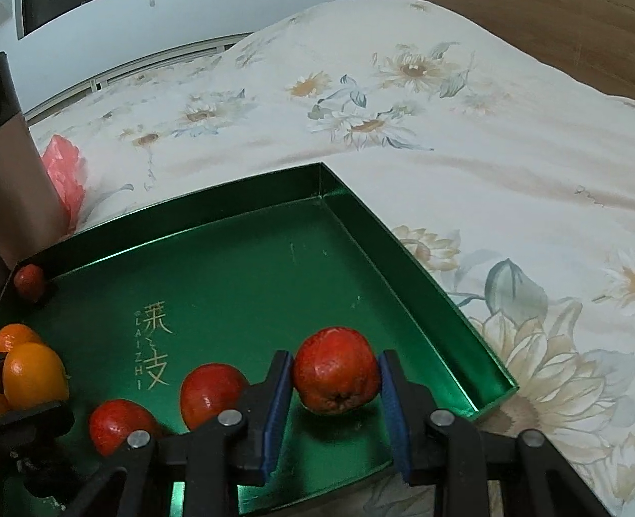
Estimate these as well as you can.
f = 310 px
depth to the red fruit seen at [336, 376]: 4 in
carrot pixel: not visible
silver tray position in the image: can't see any silver tray
